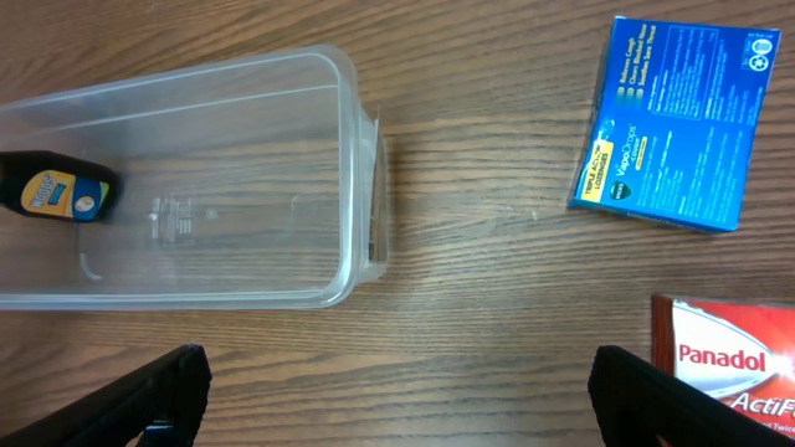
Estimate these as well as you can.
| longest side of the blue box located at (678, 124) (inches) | 4.5 |
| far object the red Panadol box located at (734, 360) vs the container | container |
